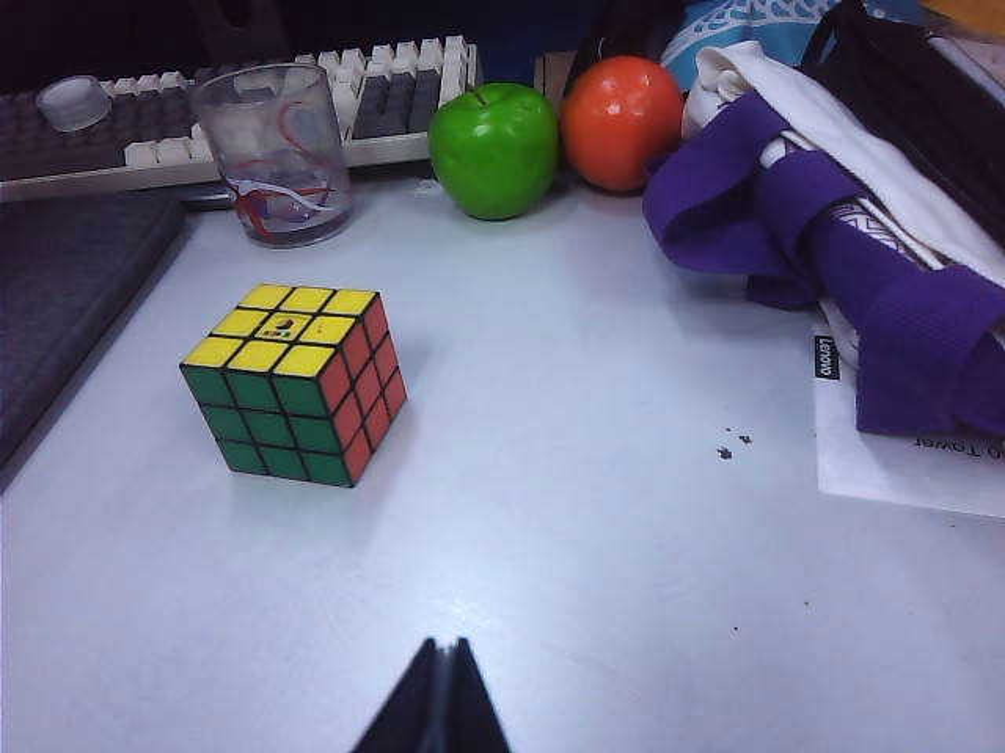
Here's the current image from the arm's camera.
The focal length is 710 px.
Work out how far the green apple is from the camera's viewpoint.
40.8 cm
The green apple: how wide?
7.6 cm
